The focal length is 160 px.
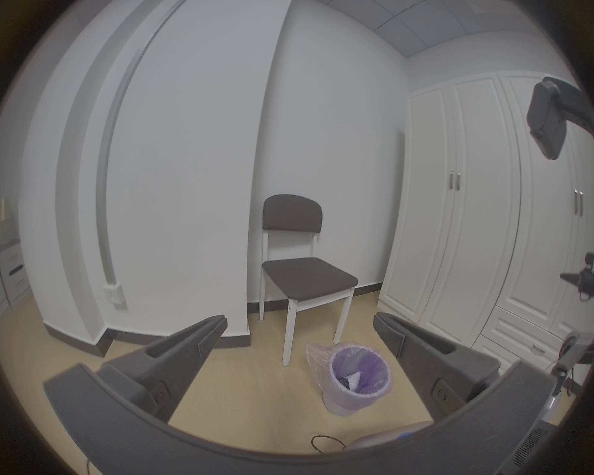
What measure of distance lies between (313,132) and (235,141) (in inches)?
22.79

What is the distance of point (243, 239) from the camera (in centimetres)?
61.8

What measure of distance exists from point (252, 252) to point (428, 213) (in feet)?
3.739

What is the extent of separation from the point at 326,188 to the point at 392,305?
1017 millimetres

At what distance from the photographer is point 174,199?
1.604ft

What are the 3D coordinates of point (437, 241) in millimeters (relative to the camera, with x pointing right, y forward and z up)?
(870, 786, -21)

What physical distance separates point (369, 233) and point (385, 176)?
0.512 meters

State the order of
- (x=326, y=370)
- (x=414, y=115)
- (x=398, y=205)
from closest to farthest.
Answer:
(x=326, y=370)
(x=414, y=115)
(x=398, y=205)

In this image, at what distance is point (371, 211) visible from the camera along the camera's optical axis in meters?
1.216

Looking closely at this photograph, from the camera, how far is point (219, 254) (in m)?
0.595

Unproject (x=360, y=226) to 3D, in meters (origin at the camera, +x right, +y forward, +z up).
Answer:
(0.506, 1.206, 0.097)

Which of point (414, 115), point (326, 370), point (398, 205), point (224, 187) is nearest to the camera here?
point (326, 370)

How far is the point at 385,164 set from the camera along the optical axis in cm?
117.0

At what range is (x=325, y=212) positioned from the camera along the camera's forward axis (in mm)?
1054

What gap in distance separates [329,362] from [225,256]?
554mm

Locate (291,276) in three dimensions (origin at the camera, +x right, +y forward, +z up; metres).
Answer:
(-0.023, 0.691, -0.168)

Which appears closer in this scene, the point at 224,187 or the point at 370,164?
the point at 224,187

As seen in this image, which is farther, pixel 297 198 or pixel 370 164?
pixel 370 164

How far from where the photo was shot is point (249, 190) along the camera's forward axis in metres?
0.586

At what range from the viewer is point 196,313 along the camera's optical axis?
0.602 metres

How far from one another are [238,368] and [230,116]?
107.4cm

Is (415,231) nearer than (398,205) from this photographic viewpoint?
Yes

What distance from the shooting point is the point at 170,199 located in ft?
1.581
